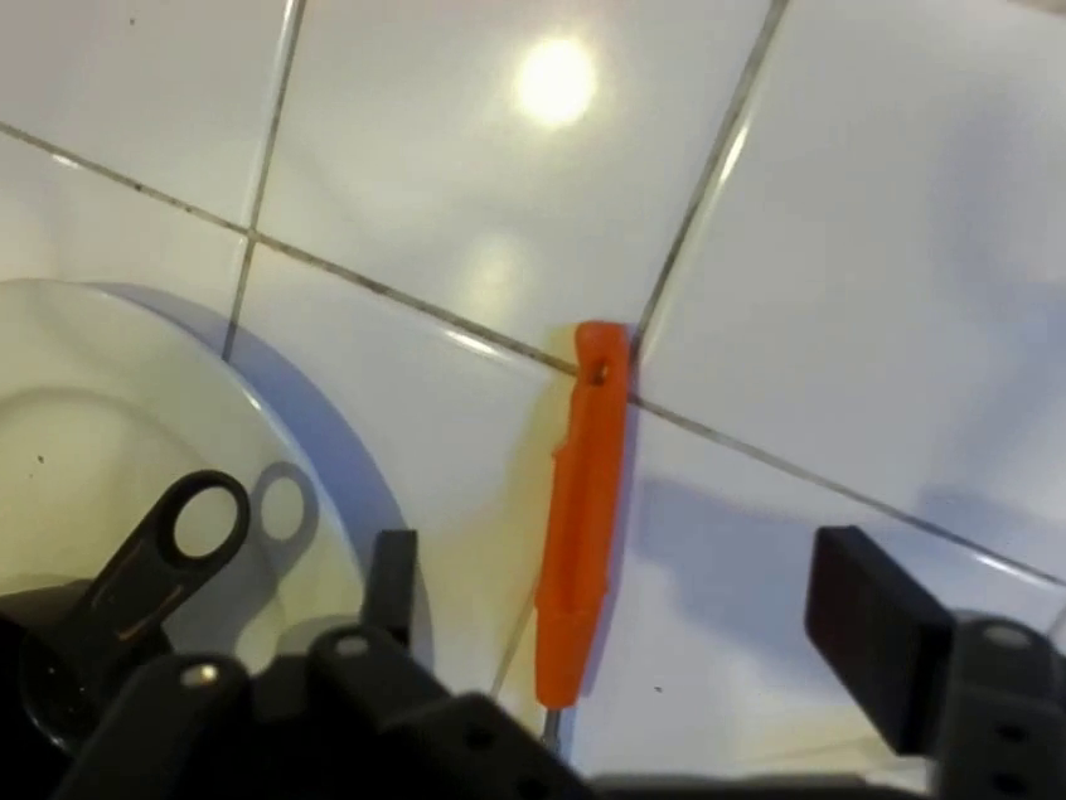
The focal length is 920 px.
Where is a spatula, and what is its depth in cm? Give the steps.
Position in the image: (578, 529)
Edges: (547, 530), (610, 539)
Span in pixels = √((610 − 547)² + (539 − 530)²) = 64 px
Real span ≈ 1.6 cm
Distance from the camera = focal length × real span ÷ span in pixels = 920 × 1.6 ÷ 64 = 23.0 cm
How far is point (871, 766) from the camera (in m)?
0.23
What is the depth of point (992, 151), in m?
0.19
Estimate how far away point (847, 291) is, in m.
0.21
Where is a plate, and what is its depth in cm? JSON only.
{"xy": [13, 491], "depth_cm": 30.6}
